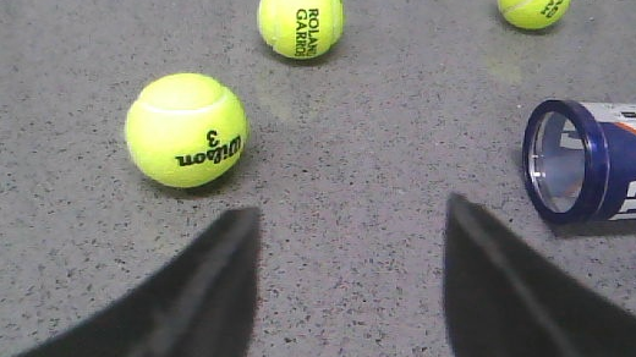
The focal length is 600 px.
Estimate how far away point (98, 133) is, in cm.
40.0
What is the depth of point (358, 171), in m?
0.40
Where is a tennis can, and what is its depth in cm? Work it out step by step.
Position in the image: (601, 161)
Edges: (631, 104), (631, 219)
Size in the image = 219 - 104 = 115 px
Real size ≈ 6.7 cm
Distance = focal length · real size / size in the image = 600 · 6.7 / 115 = 35.0 cm
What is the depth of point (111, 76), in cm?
45.1
